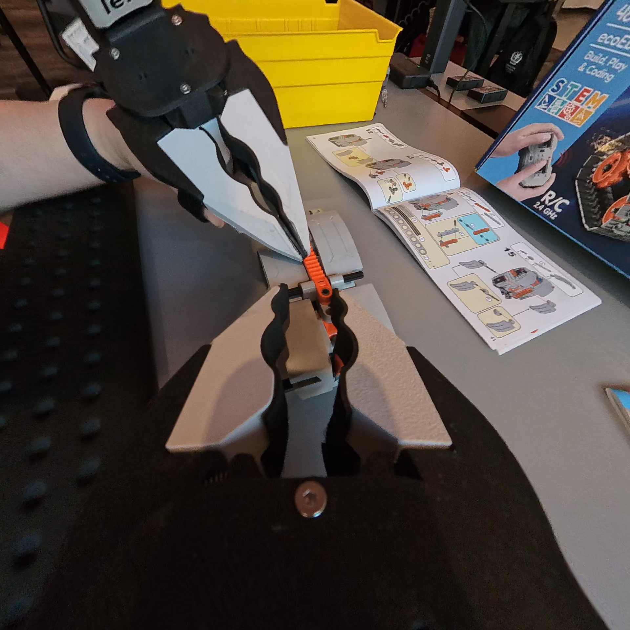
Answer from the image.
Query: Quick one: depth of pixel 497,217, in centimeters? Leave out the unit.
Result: 28.7
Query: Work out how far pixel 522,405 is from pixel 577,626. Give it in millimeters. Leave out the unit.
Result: 176
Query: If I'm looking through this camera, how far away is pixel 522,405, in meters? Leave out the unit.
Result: 0.181
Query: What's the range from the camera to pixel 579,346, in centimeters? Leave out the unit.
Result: 20.8
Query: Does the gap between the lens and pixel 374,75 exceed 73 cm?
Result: No.
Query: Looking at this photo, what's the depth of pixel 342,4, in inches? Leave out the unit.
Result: 17.0
